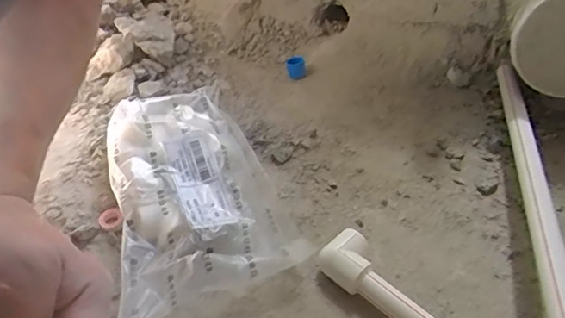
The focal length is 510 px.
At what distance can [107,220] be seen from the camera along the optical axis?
44.9cm

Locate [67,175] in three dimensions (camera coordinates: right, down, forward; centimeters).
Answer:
(-20.3, 1.5, 47.7)

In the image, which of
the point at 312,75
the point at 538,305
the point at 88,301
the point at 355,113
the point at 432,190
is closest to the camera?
the point at 88,301

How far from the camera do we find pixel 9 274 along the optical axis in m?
0.251

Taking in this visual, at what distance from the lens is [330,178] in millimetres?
507

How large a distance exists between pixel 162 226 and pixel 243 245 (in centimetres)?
7.0

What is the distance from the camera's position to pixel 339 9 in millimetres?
715

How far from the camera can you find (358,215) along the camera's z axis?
18.78 inches

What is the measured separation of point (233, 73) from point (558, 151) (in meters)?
0.380

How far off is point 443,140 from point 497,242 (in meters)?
0.139

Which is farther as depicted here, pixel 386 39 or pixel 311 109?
pixel 386 39

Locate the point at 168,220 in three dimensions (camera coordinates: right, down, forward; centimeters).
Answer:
(-9.4, 5.0, 41.8)

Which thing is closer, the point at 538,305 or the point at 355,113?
the point at 538,305

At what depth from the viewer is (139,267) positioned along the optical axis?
39.3 centimetres

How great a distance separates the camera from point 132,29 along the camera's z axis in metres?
0.568

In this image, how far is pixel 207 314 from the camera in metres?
0.388

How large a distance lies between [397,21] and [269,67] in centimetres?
18.0

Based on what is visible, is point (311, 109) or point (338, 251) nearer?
point (338, 251)

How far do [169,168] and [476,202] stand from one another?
0.966 ft

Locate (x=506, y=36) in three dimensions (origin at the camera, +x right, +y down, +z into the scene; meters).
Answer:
(0.268, -0.147, 0.611)

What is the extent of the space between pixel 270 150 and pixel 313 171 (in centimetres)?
5.2

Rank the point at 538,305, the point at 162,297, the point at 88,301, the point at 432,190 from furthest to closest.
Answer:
the point at 432,190 → the point at 538,305 → the point at 162,297 → the point at 88,301

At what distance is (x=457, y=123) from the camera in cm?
58.3
